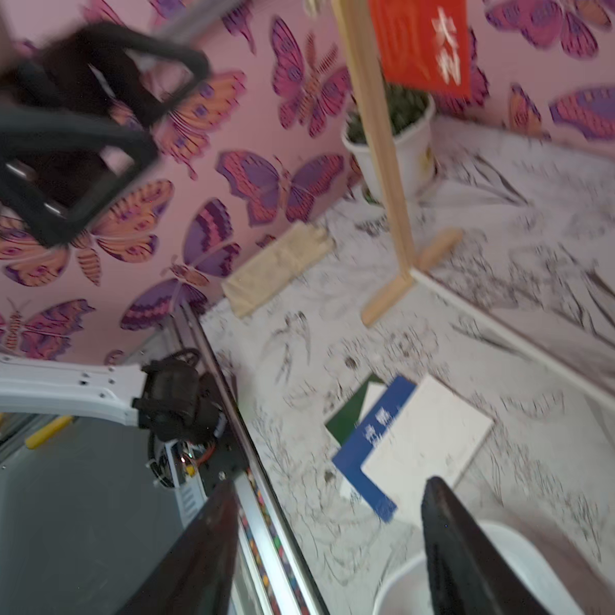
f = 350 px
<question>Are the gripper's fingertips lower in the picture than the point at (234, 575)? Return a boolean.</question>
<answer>False</answer>
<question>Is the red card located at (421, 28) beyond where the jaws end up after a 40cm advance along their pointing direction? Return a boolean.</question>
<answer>False</answer>
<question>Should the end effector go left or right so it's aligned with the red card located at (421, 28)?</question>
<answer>right</answer>
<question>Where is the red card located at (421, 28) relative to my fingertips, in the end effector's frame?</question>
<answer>6.6cm to the right; 14.2cm up; 25.4cm forward</answer>
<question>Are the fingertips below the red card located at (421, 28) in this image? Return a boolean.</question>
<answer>True</answer>
